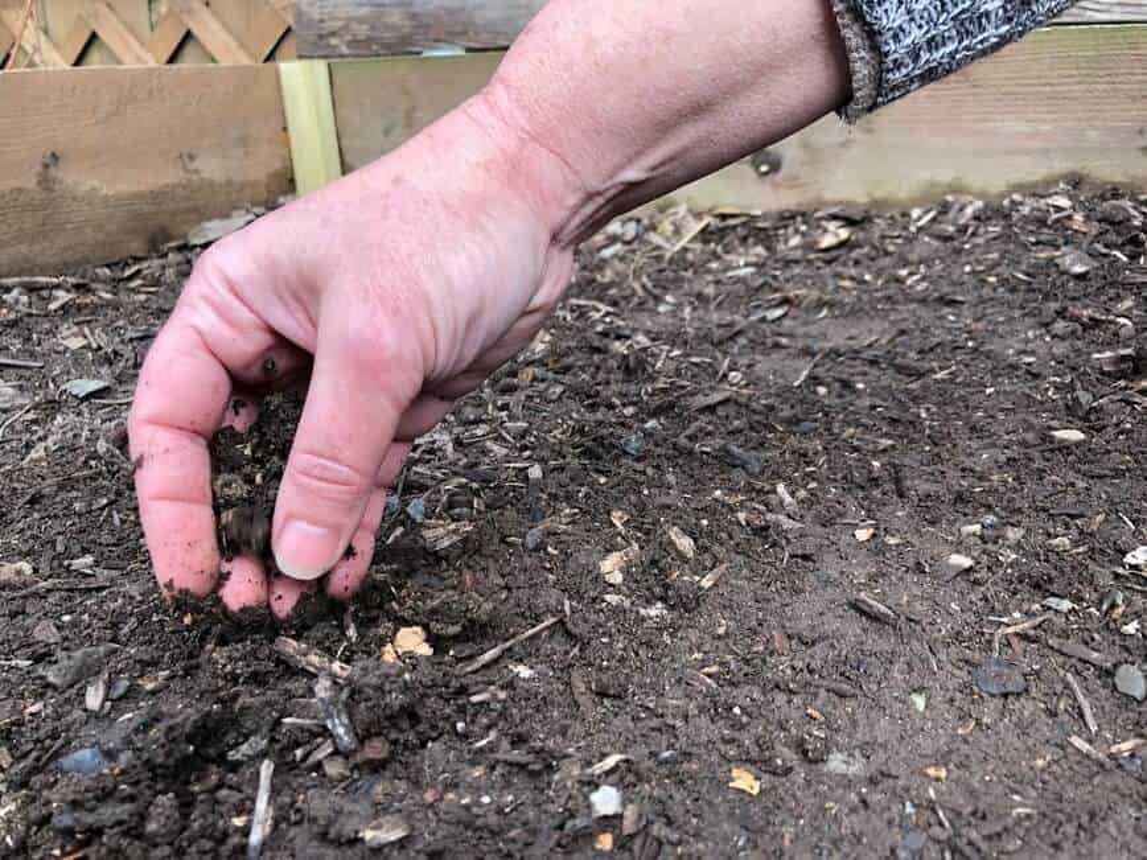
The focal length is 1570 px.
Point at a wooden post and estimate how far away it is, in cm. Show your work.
Location: (311, 123)
Opposite edges: (303, 60), (319, 186)
Span in pixels = √((319 - 303)² + (186 - 60)²) = 127 px
True span ≈ 9.8 cm
Distance = focal length × true span / span in pixels = 1570 × 9.8 / 127 = 121.1 cm
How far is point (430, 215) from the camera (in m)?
0.610
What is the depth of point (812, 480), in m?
0.799
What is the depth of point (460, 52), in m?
1.189
